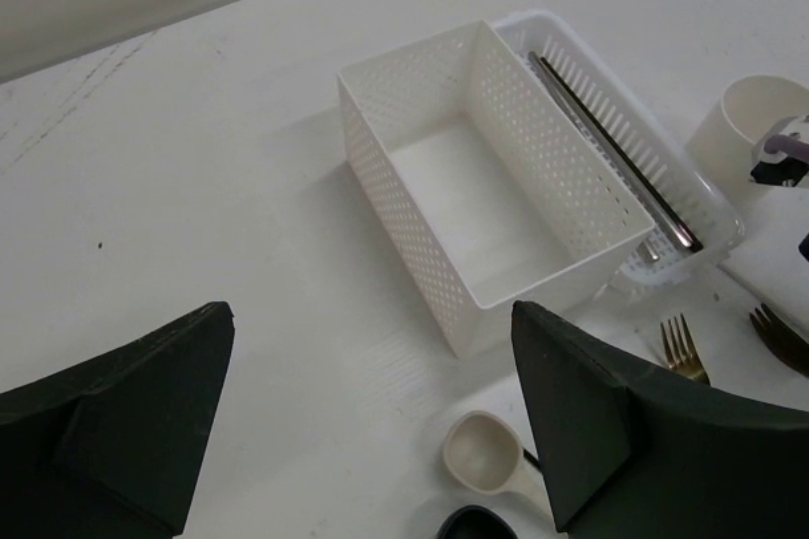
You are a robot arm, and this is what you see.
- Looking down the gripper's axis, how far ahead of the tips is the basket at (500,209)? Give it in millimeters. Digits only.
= 210
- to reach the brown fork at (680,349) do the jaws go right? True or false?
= True
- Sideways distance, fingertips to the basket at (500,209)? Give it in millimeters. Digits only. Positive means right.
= 97
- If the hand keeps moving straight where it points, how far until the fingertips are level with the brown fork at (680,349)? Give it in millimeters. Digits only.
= 96
